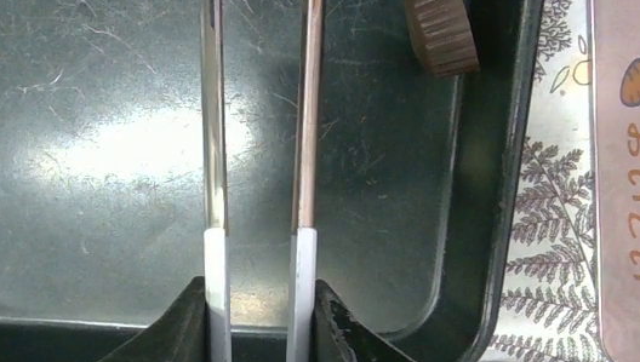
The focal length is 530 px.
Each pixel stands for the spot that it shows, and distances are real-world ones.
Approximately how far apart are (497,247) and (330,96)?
7.7 cm

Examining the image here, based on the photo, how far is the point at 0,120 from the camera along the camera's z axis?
19.0 centimetres

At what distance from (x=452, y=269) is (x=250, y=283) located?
3.08 inches

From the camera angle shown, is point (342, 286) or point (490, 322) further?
point (342, 286)

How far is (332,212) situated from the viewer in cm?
20.1

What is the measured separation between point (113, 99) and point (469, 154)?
0.425 ft

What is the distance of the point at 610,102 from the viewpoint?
0.184 metres

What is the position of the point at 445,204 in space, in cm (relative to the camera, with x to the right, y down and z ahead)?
(4.6, 0.9, 20.1)

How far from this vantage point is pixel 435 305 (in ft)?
0.683

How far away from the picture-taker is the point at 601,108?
188 millimetres

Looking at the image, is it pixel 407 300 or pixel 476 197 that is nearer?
pixel 476 197

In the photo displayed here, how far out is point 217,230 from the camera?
11.7 centimetres

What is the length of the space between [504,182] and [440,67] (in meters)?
0.042

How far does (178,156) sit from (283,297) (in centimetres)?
6.9

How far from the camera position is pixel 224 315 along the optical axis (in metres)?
0.116

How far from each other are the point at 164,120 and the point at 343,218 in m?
0.077

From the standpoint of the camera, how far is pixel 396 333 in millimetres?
211

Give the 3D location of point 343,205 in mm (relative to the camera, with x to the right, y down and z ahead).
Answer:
(8, 9, 200)

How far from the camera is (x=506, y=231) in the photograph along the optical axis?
17.9cm

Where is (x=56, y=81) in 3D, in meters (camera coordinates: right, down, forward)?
(-0.097, -0.037, 0.188)
